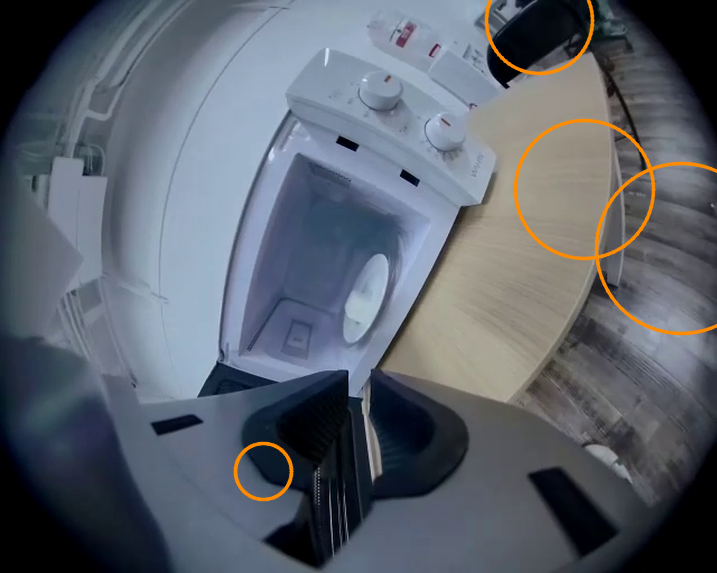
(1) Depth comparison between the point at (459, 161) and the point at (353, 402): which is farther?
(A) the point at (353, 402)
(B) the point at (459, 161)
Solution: (A) the point at (353, 402)
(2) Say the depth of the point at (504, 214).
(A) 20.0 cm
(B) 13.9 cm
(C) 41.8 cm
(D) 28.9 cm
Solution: (B) 13.9 cm
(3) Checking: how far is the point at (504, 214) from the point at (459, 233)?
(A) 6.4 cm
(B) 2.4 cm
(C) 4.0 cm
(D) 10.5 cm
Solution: (A) 6.4 cm
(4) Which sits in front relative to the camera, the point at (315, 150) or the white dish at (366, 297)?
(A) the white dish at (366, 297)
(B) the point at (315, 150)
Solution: (B) the point at (315, 150)
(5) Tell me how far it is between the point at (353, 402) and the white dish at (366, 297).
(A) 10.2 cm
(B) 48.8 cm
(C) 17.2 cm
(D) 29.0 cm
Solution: (C) 17.2 cm
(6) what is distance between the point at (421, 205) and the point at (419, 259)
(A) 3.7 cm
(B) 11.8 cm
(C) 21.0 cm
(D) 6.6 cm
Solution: (D) 6.6 cm
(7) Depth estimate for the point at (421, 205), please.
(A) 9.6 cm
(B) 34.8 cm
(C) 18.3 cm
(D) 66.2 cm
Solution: (C) 18.3 cm
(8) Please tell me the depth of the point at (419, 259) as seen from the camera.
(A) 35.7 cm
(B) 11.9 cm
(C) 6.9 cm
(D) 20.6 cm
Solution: (D) 20.6 cm
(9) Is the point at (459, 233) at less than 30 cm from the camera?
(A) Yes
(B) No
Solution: (A) Yes
